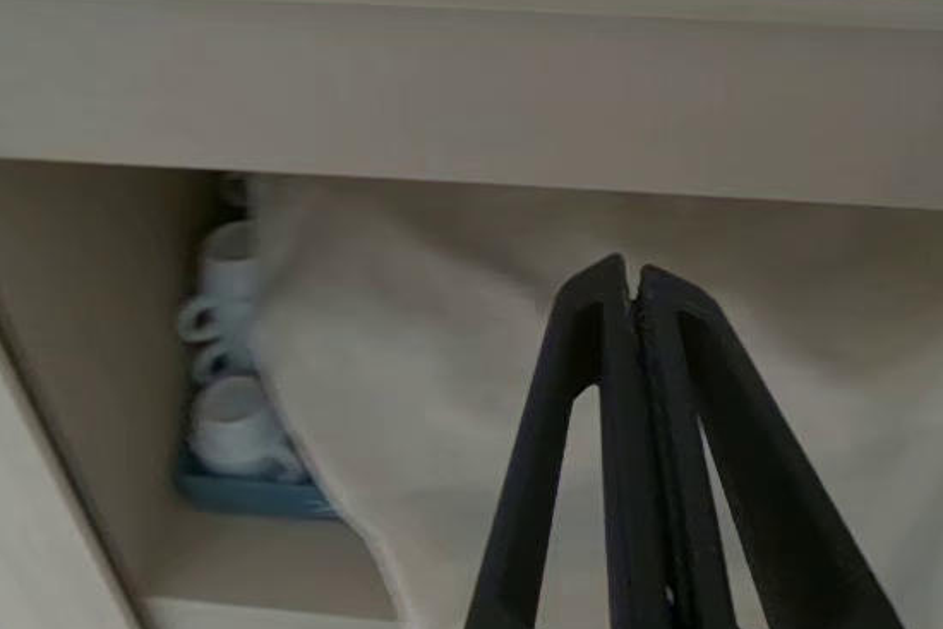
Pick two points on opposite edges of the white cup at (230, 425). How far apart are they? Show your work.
True size ≈ 7.9 cm
Opposite edges: (209, 386), (259, 478)
Apparent size = sqrt((259 - 209)^2 + (478 - 386)^2) = 105 px
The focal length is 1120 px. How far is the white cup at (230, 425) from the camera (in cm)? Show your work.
Distance from the camera = focal length * true size / apparent size = 1120 * 7.9 / 105 = 84.3 cm
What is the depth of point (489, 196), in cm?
80.9
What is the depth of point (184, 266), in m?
0.85
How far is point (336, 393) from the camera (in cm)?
77.7
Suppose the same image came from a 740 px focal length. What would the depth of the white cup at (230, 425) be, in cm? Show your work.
Distance from the camera = focal length * true size / apparent size = 740 * 7.9 / 105 = 55.7 cm
